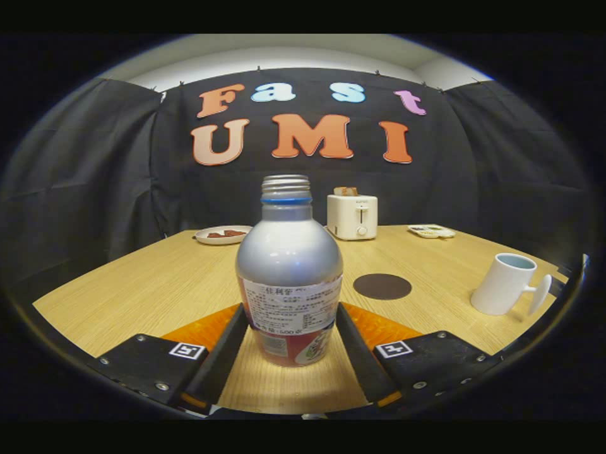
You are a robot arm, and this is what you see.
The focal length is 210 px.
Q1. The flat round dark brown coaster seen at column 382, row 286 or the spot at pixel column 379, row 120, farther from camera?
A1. spot at pixel column 379, row 120

